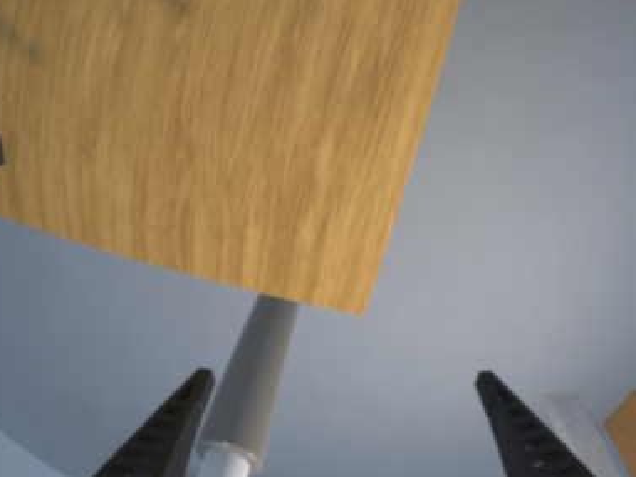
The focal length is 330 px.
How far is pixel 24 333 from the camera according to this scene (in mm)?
1388

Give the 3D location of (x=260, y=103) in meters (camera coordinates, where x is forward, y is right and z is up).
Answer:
(0.197, -0.038, 0.086)

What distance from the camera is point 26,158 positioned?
0.742 ft

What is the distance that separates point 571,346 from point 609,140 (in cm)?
85.7

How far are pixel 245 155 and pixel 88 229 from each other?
169 mm

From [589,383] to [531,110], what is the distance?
1368 mm

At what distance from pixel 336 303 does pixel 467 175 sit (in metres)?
0.756

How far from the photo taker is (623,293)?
0.911m

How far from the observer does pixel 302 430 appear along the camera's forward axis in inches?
53.18

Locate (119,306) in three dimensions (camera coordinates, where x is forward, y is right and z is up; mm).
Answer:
(1170, -823, -260)

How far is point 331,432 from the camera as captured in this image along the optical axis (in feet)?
4.387

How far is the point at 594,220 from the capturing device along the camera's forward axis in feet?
2.723

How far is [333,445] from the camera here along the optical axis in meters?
1.385

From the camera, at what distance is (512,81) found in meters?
0.724

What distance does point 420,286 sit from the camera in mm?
995

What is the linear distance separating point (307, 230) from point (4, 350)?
2.775m

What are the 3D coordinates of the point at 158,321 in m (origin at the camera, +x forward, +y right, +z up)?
(1.172, -0.638, -0.314)

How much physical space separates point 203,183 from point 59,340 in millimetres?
1821
